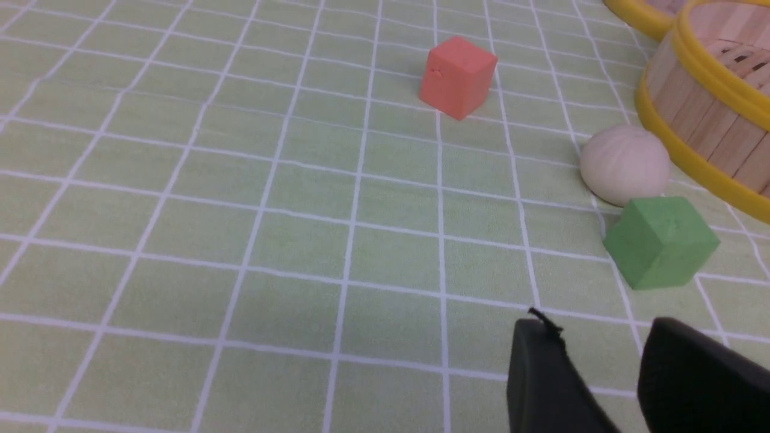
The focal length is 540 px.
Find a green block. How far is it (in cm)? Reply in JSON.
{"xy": [662, 241], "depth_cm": 26.5}
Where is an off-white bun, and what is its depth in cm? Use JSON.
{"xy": [624, 158], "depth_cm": 31.6}
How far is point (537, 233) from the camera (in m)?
0.30
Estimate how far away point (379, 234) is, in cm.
28.2
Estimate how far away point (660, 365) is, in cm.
10.6
